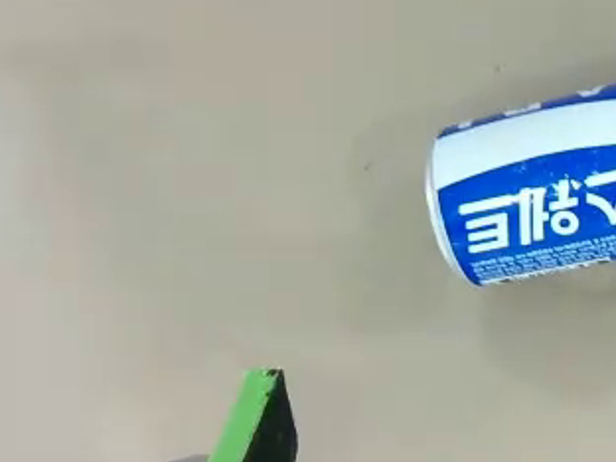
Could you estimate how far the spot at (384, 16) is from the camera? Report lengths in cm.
That's 25.8 cm.
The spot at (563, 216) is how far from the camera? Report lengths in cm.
Its depth is about 18.0 cm.
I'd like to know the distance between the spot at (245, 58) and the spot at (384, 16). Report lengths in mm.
Just about 66 mm.
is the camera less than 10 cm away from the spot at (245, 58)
Nope
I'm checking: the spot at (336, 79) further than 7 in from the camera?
Yep
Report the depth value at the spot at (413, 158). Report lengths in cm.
The depth is 26.0 cm.
